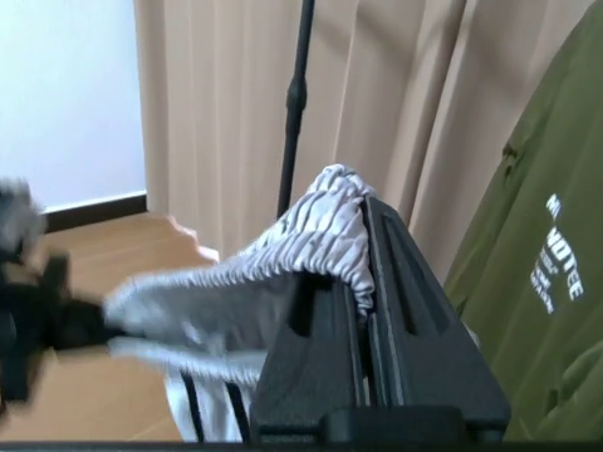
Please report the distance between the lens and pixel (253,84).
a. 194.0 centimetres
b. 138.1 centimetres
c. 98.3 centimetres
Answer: c
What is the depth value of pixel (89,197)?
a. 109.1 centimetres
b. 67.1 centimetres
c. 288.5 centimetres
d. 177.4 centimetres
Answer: d
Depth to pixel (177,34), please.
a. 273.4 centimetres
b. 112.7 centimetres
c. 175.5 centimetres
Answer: b
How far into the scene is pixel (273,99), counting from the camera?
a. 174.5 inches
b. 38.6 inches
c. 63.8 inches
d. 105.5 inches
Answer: b
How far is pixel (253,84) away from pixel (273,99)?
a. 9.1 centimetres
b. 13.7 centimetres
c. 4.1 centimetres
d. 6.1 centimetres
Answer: d
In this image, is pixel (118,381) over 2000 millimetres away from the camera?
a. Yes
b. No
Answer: b
